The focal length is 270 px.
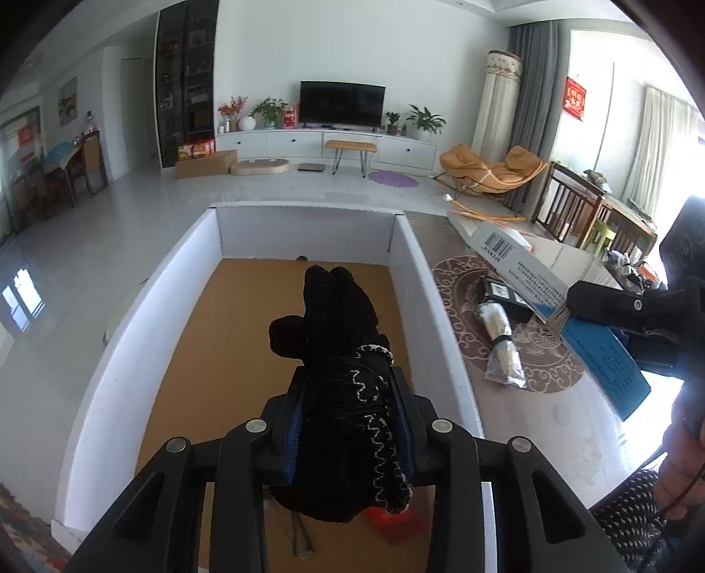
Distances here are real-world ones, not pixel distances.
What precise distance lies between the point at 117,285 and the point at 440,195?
268.4 cm

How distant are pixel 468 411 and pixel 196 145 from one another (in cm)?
321.3

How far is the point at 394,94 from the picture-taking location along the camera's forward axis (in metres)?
2.25

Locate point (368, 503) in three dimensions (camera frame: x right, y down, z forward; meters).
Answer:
(0.008, 0.070, 0.077)

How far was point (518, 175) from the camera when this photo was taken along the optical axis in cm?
183.0

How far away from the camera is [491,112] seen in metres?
2.03

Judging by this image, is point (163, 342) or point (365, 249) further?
point (365, 249)

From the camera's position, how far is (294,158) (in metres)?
2.60

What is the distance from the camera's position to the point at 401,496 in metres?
0.08

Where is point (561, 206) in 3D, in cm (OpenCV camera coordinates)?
(204.6, -93.4, 183.4)

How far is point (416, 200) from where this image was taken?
2126 mm

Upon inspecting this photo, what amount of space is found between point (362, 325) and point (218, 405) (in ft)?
0.70

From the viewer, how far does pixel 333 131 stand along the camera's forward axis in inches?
94.82

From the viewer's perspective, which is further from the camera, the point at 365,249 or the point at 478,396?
the point at 365,249

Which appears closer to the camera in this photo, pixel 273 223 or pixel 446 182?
pixel 273 223

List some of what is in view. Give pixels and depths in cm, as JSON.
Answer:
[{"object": "television", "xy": [342, 102], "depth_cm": 231.4}, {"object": "patterned tabletop", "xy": [550, 397], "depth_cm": 28.8}, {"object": "white-walled cardboard box", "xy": [413, 282], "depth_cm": 30.7}, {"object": "black knitted glove", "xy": [339, 353], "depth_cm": 12.0}]

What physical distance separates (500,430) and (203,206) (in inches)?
92.94

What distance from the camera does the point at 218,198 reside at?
201.6 cm
